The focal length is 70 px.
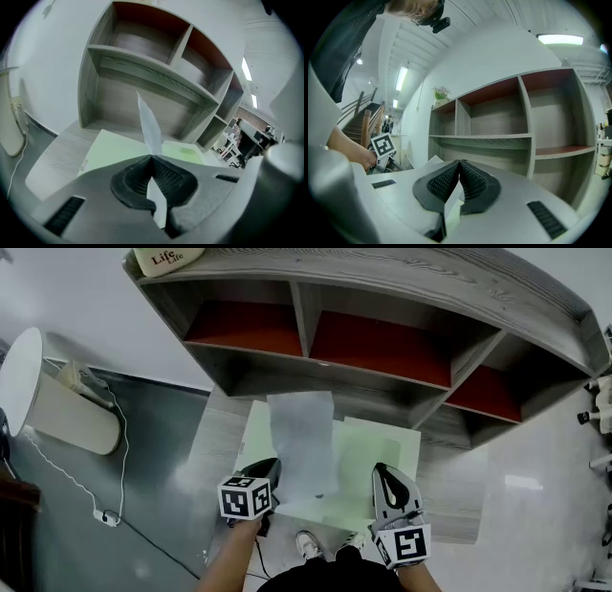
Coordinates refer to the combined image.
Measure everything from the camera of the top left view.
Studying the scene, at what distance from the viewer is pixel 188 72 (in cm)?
31.9

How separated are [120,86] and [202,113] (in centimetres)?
49.1

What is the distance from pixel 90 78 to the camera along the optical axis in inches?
8.73

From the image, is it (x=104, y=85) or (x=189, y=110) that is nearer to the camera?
(x=104, y=85)

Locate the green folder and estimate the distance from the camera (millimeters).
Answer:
(114, 147), 243 millimeters

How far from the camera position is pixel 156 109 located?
0.407 meters

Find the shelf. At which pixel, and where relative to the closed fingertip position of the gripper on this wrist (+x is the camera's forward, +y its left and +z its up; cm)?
(142, 81), offset (20.9, 5.2, 24.5)

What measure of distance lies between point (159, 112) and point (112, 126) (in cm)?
28.2

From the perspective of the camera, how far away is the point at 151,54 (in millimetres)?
261

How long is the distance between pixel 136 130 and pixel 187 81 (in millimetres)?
364

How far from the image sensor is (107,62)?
0.245m

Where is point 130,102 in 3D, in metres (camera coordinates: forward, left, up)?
(0.367, 0.112, 0.098)

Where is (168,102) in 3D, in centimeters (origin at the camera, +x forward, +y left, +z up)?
(39.3, -9.9, 10.4)

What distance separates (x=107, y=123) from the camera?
37.7 centimetres

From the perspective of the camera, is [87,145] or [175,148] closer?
[87,145]

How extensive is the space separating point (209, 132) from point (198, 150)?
1.001 ft

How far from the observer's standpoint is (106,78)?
28.5cm

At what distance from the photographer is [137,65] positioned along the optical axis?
27.0 centimetres

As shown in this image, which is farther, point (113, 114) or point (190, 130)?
point (190, 130)
